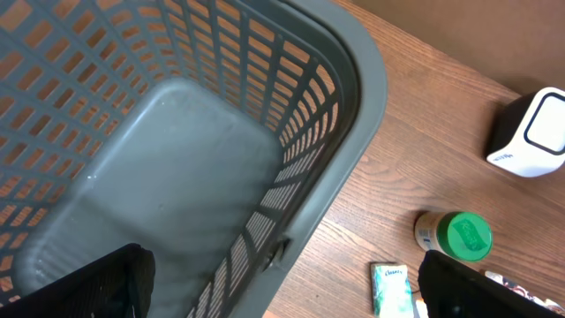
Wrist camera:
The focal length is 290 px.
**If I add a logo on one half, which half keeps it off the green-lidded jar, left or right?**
left

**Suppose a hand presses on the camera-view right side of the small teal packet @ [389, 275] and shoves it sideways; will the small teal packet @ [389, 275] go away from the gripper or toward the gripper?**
toward the gripper

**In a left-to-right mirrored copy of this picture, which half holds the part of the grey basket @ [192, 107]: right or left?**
right

